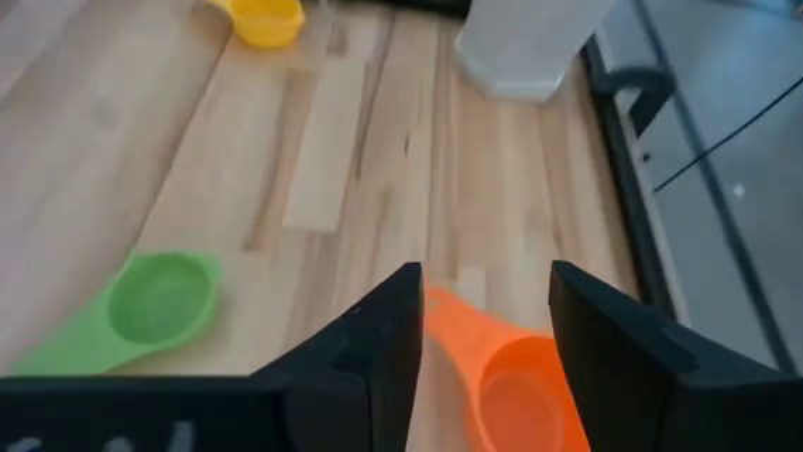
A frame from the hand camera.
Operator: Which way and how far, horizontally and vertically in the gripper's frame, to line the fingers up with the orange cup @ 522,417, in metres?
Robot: The alignment correction needed for the orange cup @ 522,417 in the gripper frame is 0.039 metres right and 0.186 metres down.
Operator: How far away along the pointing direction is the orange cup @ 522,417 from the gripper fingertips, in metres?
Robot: The along-axis distance from the fingertips to the orange cup @ 522,417 works out to 0.138 metres.
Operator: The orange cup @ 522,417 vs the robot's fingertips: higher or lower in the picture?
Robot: In the picture, the orange cup @ 522,417 appears lower than the robot's fingertips.
